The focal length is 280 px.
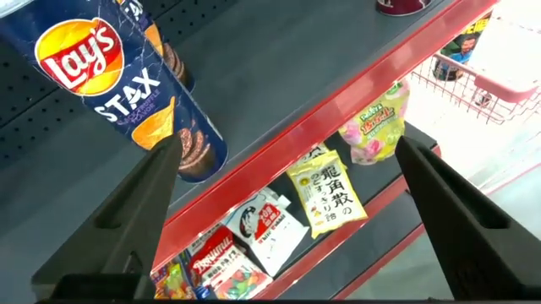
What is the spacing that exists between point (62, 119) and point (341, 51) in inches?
18.13

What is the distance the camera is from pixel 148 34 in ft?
1.05

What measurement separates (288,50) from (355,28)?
0.09 meters

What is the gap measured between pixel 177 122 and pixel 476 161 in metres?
1.26

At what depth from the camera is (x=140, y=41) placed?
19.6 centimetres

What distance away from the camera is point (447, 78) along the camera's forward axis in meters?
0.59

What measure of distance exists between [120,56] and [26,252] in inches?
12.51

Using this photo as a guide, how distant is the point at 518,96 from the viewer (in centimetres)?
46.2

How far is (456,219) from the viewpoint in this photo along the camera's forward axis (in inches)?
3.42

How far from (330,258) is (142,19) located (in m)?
0.92

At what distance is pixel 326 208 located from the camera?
649 millimetres

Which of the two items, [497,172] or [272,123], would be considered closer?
[272,123]

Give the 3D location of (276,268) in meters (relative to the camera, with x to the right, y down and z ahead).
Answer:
(0.015, 0.251, 0.636)

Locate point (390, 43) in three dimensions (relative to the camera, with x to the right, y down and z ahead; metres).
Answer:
(0.134, -0.129, 0.309)

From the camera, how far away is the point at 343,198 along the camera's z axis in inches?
25.54

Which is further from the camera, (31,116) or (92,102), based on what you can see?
(31,116)

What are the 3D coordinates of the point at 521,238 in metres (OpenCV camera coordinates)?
(0.069, 0.022, 0.076)

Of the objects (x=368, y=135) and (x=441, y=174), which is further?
(x=368, y=135)

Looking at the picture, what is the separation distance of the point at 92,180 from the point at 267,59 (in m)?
0.29

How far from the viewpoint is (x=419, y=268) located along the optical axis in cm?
99.7

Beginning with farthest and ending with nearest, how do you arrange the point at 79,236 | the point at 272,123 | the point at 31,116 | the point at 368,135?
the point at 368,135 → the point at 31,116 → the point at 272,123 → the point at 79,236

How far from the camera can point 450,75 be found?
571mm

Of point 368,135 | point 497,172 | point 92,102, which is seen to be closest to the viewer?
point 92,102
